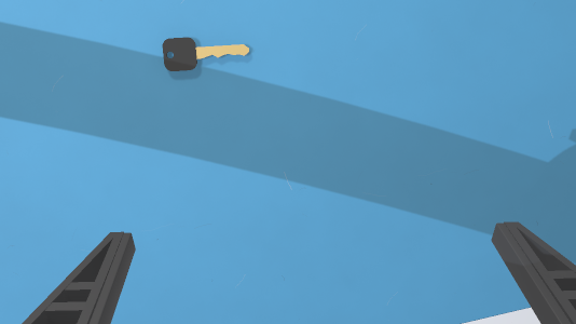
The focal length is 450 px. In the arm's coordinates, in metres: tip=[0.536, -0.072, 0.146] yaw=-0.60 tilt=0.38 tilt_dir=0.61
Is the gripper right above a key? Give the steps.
Key: pixel (192, 53)
Where the gripper would land: (256, 136)
Gap right in the image ~ -0.036 m
Gap up in the image ~ 0.052 m
Image right, in the arm's axes = (cos(yaw), sin(yaw)) = (cos(-0.60), sin(-0.60)) = (0.825, -0.565)
Image up, in the arm's axes = (-sin(yaw), cos(yaw)) = (0.565, 0.825)
Move = gap right * image right + gap up * image up = -0.036 * (0.825, -0.565) + 0.052 * (0.565, 0.825) = (0.000, 0.063) m
Goal = tip + move = (0.536, -0.072) + (0.000, 0.063) = (0.536, -0.009) m
Length of the move = sqrt(0.000**2 + 0.063**2) = 0.063 m
Lined up (within 0.02 m)? 0.063 >= 0.02, so no
